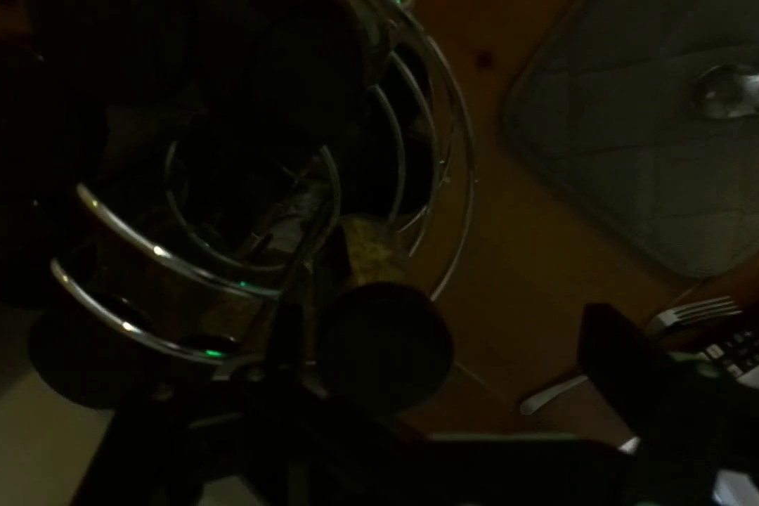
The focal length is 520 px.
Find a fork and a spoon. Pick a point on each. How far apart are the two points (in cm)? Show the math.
Fork: at (715, 308), depth ≈ 38.1 cm
Spoon: at (734, 93), depth ≈ 30.6 cm
Gap in the image plane ≈ 14.1 cm
Depth gap = 38.1 - 30.6 = 7.5 cm
Distance = √(gap in the image plane² + depth gap²) = √(14.1² + 7.5²) = 16.0 cm
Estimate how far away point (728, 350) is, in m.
0.378
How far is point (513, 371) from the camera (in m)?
0.441
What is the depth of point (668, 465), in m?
0.078
